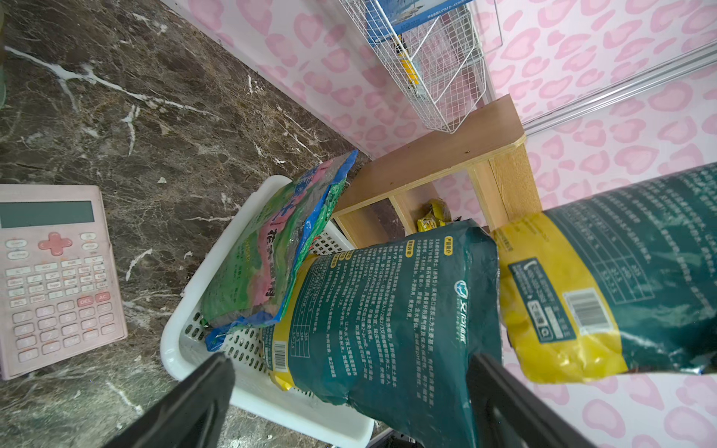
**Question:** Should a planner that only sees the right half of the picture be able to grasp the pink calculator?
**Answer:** No

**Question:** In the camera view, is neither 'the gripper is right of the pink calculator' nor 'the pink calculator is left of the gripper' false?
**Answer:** Yes

